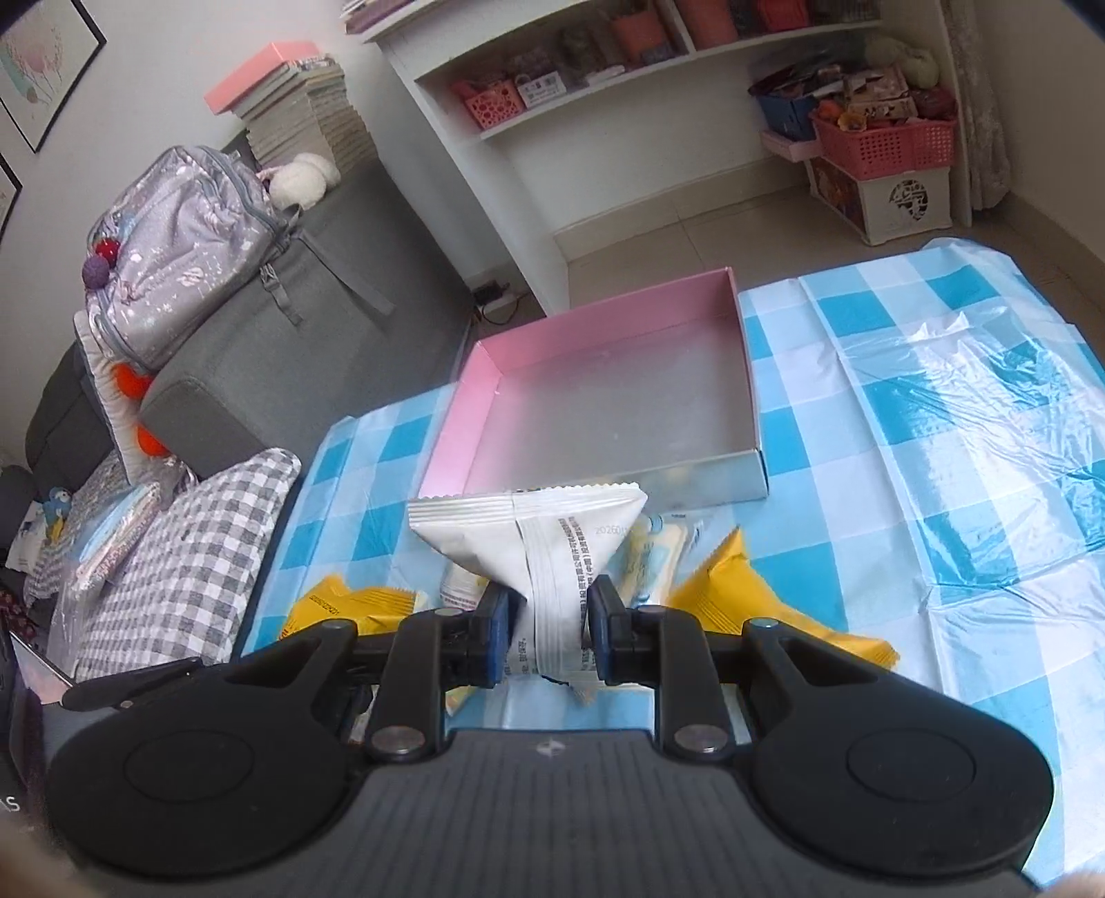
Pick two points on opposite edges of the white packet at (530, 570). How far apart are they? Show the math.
True span ≈ 4.6 cm
Endpoints: (527, 491), (534, 674)
Span in pixels = sqrt((534 - 527)^2 + (674 - 491)^2) = 183 px
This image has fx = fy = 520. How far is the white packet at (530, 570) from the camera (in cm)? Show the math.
Depth = focal length * true span / span in pixels = 520 * 4.6 / 183 = 13.1 cm
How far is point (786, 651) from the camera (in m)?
0.080
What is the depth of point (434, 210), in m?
1.165
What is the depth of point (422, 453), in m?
0.497
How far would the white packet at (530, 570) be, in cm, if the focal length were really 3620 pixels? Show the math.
Depth = focal length * true span / span in pixels = 3620 * 4.6 / 183 = 91.0 cm
